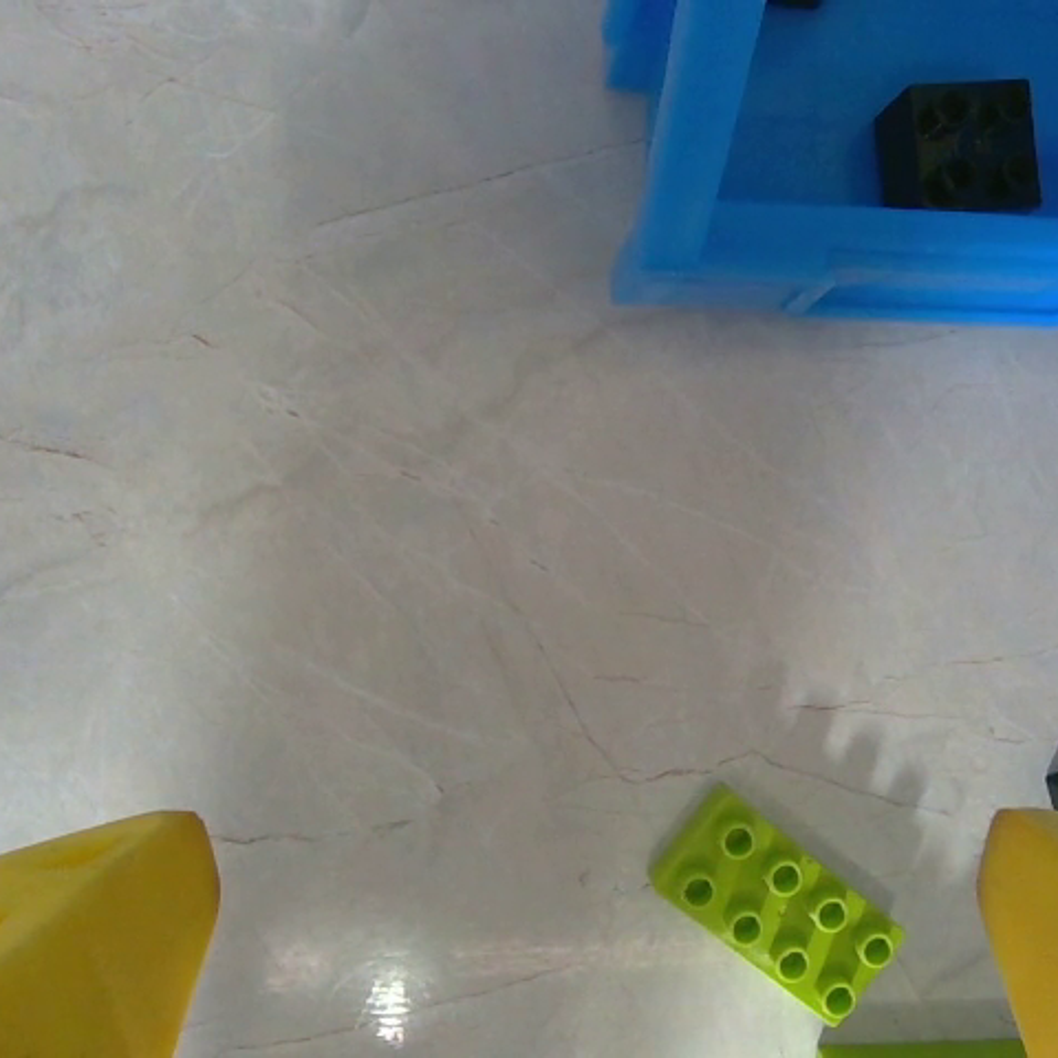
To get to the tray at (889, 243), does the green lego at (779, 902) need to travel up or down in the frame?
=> up
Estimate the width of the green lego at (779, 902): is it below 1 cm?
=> no
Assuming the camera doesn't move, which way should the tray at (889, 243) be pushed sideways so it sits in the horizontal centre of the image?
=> left
